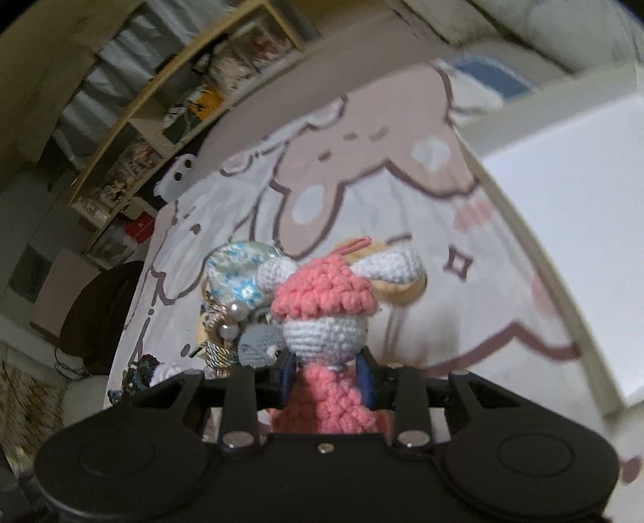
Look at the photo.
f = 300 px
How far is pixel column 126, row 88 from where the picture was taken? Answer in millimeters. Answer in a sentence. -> Pixel column 126, row 88 sits 1005mm from the camera.
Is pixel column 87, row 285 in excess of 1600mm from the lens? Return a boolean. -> False
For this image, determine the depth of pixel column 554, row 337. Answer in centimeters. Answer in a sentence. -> In camera coordinates, pixel column 554, row 337 has a depth of 16.1cm.
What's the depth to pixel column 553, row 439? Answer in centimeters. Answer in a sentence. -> The distance from the camera to pixel column 553, row 439 is 4.5cm.
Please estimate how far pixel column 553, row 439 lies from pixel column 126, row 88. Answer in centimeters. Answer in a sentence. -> Going straight from pixel column 553, row 439 to pixel column 126, row 88 covers 174.3cm.
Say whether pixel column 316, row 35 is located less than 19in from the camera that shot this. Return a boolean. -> False
